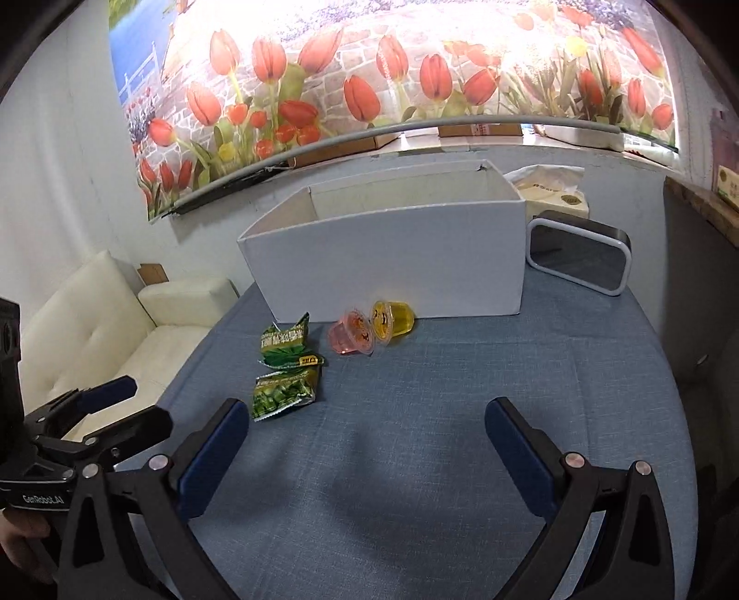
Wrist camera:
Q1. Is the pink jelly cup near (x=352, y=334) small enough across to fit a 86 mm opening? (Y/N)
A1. Y

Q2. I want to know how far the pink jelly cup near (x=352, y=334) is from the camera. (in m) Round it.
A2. Maybe 0.26 m.

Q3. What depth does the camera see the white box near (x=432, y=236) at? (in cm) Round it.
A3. About 23 cm from the camera.

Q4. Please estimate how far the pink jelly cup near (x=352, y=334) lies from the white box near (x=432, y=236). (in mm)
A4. Roughly 111 mm in a straight line.

